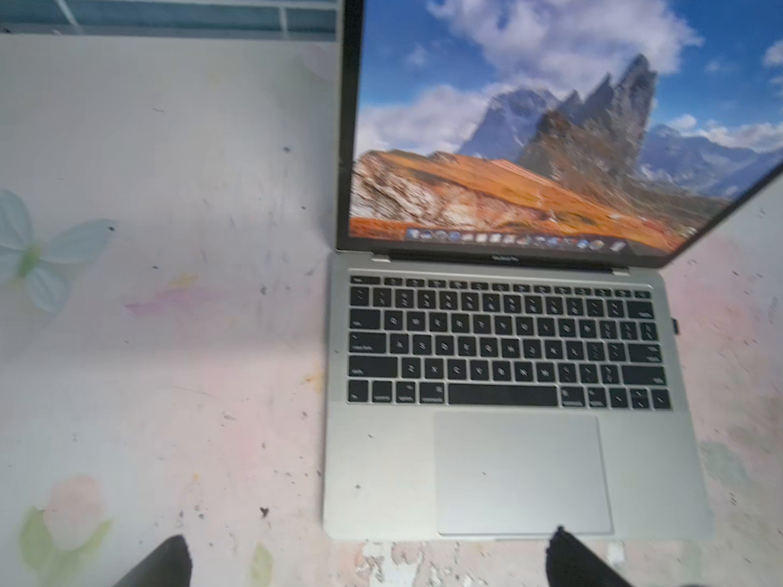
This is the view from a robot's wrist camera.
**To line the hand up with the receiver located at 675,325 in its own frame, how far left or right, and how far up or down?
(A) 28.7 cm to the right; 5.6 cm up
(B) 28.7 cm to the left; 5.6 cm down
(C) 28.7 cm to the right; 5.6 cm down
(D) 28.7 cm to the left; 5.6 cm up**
(C) 28.7 cm to the right; 5.6 cm down

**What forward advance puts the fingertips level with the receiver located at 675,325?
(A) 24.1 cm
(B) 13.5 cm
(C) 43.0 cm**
(A) 24.1 cm

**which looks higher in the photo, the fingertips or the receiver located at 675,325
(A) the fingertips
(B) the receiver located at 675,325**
(B) the receiver located at 675,325

